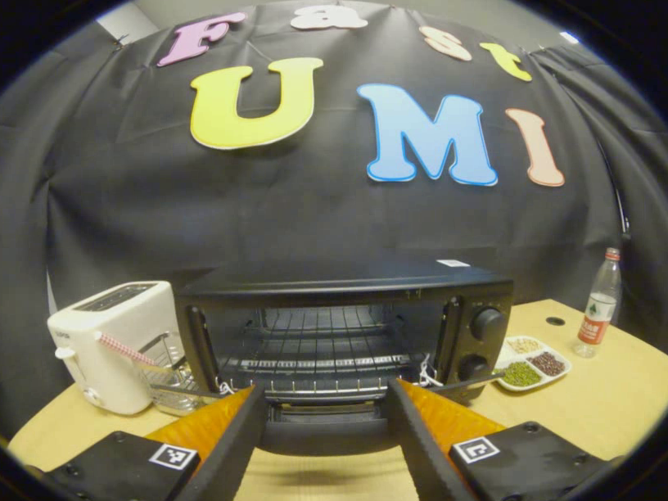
1. Need depth of the spot at (436, 129) from the camera.
0.562 m.
2. Compute the depth of the spot at (286, 95) in camera coordinates.
0.518 m.
3. I'm trying to tell which is farther from the camera, the spot at (499, 295) or the spot at (353, 83).
The spot at (353, 83).
4. What depth would a depth sensor at the camera report for the spot at (448, 321)?
0.226 m.
5. Estimate how far from the lens the spot at (483, 318) is.
0.211 m.
6. i need the depth for the spot at (320, 453)
0.113 m.
7. How far apart, point to point, are the spot at (436, 129) and the spot at (499, 295)?
0.534 m.
8. How far is the spot at (286, 95) to the spot at (448, 321)?
0.618 m.
